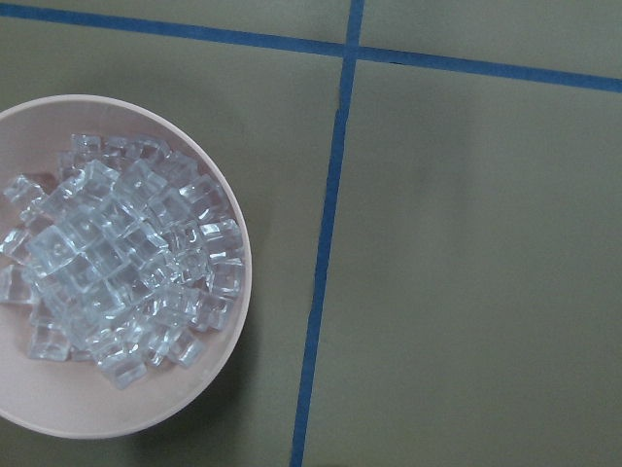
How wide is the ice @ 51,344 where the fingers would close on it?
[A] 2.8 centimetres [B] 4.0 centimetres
[A]
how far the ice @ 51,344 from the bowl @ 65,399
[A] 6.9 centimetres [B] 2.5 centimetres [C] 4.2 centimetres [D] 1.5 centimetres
[C]
